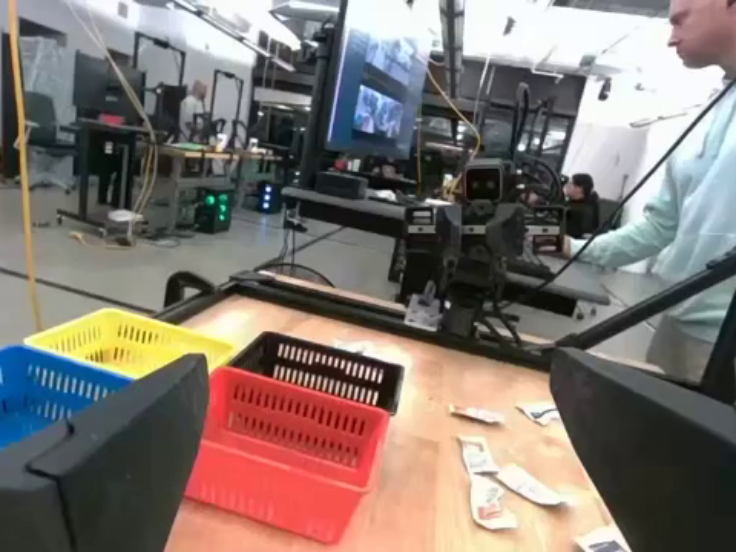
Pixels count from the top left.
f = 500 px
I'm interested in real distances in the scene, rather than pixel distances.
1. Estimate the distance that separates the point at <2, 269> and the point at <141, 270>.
~0.75 m
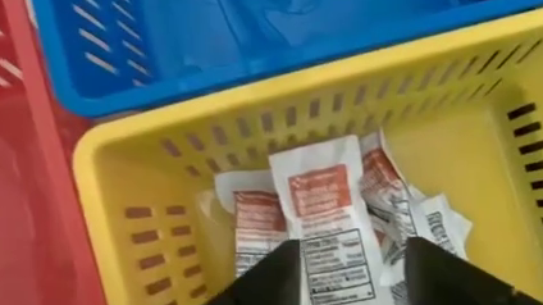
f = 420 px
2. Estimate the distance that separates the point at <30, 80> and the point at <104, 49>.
~0.03 m
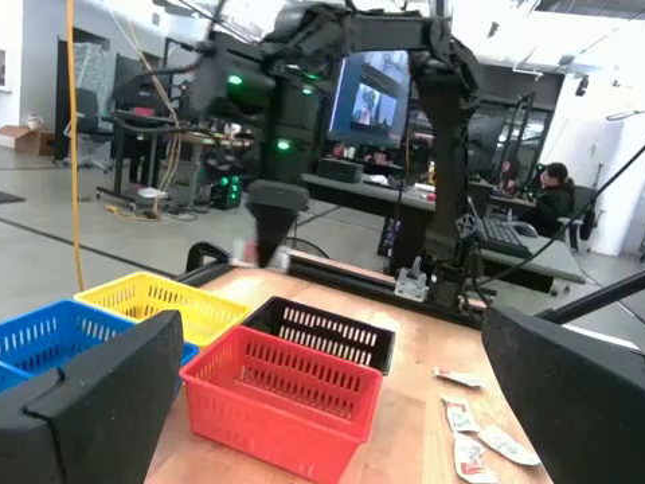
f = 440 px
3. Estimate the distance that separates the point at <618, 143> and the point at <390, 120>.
~4.04 m
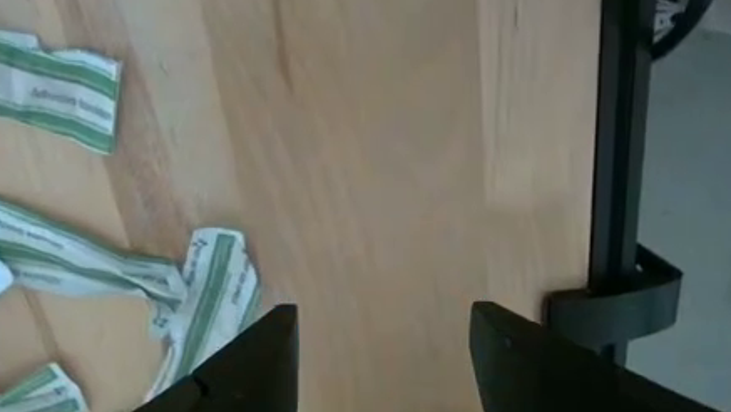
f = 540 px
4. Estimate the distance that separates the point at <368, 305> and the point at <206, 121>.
~0.10 m
